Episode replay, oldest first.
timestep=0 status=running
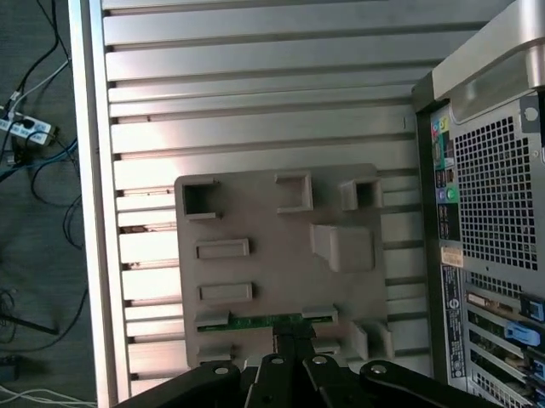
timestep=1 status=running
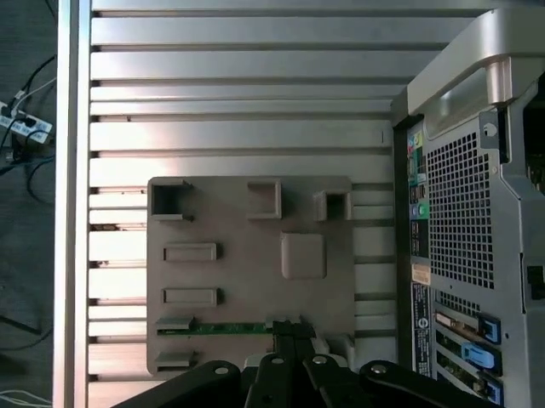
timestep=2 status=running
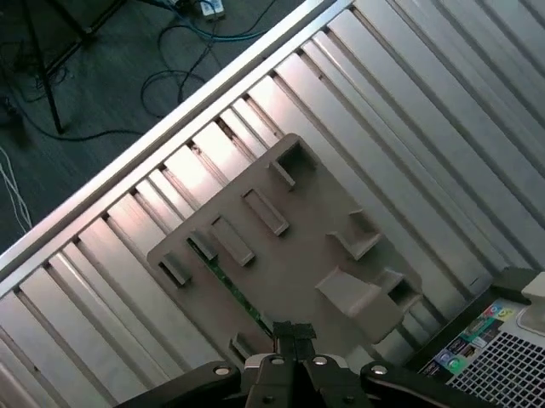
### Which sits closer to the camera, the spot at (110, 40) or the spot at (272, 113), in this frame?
The spot at (272, 113).

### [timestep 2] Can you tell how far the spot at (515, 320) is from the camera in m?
0.305 metres.

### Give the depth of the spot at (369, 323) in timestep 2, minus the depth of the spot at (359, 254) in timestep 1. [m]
-0.148 metres.

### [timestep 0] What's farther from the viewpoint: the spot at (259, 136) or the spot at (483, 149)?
The spot at (259, 136).

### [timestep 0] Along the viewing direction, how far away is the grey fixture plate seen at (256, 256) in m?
0.357 metres.

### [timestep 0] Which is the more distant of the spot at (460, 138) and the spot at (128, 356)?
The spot at (128, 356).

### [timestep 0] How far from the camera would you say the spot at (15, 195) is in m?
1.175 metres.

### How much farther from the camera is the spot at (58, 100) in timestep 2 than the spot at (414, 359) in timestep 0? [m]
0.831 metres.

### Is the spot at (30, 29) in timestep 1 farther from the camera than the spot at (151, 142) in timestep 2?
Yes.

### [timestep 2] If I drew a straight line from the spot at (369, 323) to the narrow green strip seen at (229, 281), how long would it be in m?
0.164 metres.

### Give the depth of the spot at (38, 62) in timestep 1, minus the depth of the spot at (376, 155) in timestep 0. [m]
0.840 metres.

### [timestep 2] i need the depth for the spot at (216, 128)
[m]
0.366 metres.

